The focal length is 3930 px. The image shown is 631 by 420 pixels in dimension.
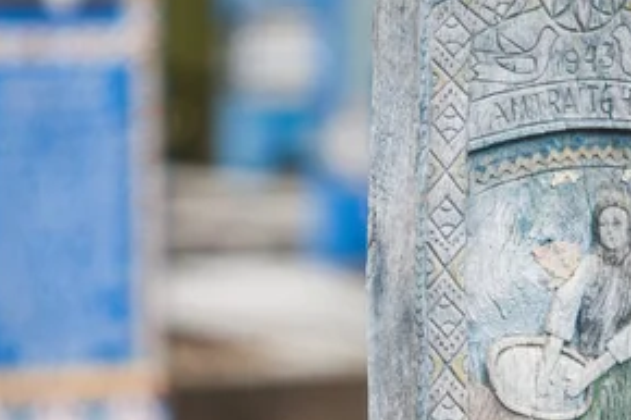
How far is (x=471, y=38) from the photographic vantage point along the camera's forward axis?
6.41 m

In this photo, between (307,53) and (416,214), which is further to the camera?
(307,53)

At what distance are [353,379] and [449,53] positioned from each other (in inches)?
362

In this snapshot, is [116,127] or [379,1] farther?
[116,127]

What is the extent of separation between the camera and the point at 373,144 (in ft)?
21.1

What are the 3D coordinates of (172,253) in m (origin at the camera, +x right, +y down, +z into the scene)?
(-0.79, 0.24, 21.91)

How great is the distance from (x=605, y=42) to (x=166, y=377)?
8762 mm

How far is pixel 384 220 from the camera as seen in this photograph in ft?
21.1

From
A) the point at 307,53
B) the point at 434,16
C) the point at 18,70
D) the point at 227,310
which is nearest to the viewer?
the point at 434,16

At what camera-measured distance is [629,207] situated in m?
6.62

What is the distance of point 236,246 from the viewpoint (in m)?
22.2

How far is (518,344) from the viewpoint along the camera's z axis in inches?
257

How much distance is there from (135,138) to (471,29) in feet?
20.8

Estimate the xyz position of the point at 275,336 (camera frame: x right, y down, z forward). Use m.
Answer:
(-0.17, 0.55, 17.01)

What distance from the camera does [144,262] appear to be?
42.0 feet

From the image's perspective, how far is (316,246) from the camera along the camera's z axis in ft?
67.8

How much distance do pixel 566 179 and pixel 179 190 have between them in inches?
745

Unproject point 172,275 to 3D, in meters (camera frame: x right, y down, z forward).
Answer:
(-0.74, 0.34, 20.45)

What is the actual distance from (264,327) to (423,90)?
36.4ft

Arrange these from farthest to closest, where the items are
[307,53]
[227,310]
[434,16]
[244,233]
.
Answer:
[307,53] → [244,233] → [227,310] → [434,16]

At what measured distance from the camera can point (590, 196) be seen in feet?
21.6

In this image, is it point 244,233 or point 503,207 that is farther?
point 244,233

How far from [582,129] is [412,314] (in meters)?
0.44
